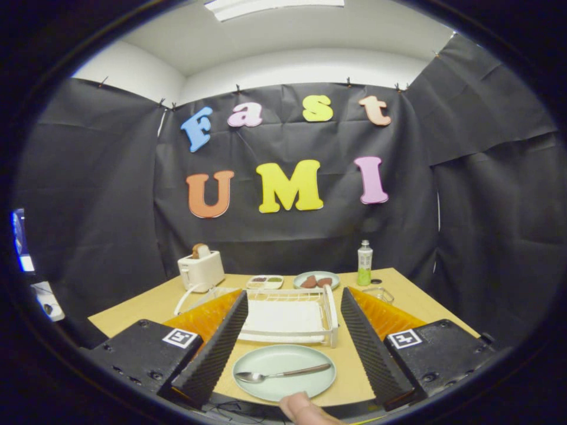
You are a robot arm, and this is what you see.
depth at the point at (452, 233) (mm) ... 726
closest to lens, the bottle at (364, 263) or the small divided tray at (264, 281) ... bottle
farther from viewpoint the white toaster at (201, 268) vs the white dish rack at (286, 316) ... white toaster
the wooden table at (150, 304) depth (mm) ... 490
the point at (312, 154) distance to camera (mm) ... 1017
